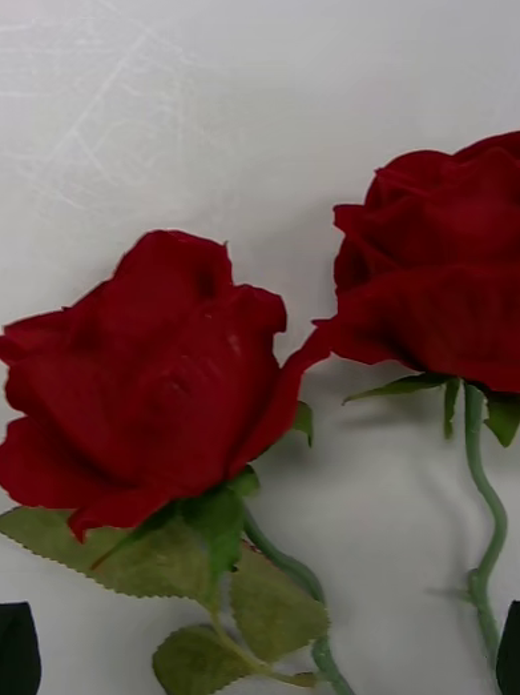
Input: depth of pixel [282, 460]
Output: 179 millimetres
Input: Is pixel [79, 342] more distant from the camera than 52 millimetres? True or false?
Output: true
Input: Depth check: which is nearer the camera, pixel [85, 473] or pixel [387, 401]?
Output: pixel [85, 473]
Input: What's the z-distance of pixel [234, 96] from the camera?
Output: 175 millimetres
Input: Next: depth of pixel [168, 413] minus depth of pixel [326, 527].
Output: -62 millimetres
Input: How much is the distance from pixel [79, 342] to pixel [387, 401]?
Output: 110 millimetres
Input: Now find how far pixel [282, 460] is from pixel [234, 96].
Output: 124 millimetres
